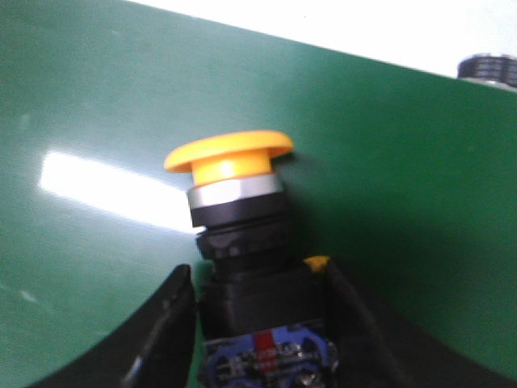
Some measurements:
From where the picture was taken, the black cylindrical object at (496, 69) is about 17 cm away.
